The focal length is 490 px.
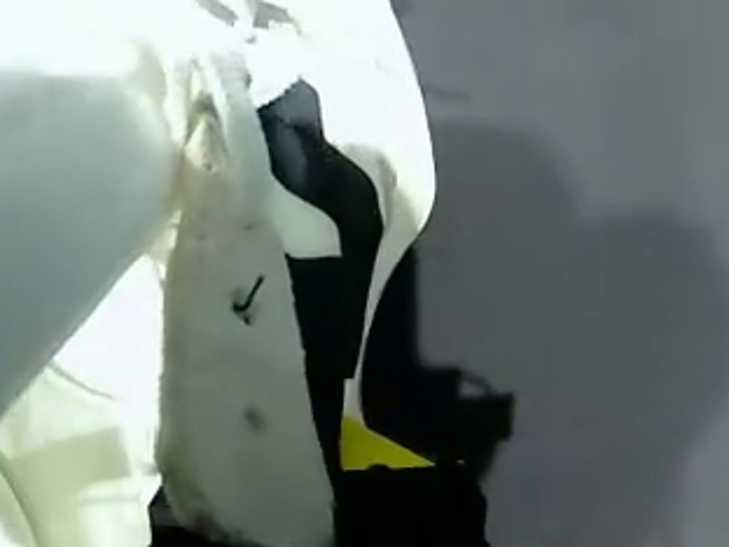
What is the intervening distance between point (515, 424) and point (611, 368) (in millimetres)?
42

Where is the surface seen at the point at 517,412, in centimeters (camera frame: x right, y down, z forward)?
(5.5, 5.0, 16.8)

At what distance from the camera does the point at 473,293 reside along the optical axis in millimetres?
168

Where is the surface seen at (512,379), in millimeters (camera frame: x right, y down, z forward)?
(53, 38, 168)

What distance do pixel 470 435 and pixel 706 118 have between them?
16.2 centimetres

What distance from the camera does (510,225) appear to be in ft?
0.55

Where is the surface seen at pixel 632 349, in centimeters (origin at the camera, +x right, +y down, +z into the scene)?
(10.2, 3.0, 16.7)

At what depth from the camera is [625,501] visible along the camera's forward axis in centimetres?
16.8

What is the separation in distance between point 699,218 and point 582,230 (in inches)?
2.26

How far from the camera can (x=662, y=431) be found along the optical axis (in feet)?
0.55

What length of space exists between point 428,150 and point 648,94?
9.8cm

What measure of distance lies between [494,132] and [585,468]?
0.431ft

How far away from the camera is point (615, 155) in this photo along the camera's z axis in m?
0.17

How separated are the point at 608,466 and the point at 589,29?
0.562 ft

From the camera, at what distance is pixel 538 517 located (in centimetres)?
16.8

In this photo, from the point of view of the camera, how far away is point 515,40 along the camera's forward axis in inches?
6.56

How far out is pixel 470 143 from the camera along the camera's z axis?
0.17 meters

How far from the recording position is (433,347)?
16.8 centimetres
